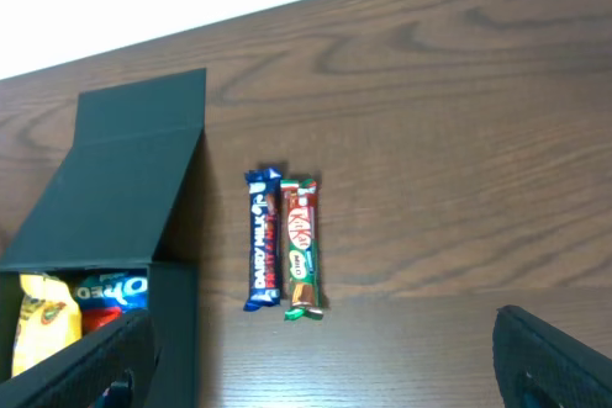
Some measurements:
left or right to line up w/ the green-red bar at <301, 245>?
left
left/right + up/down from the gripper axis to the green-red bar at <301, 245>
18 mm to the left, then 142 mm down
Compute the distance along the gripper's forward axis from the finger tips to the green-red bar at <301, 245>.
266 mm
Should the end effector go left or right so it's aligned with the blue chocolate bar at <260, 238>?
left
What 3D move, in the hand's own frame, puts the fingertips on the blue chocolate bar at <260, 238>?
60 mm to the left, then 142 mm down, then 280 mm forward
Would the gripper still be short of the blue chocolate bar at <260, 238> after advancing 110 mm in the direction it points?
yes
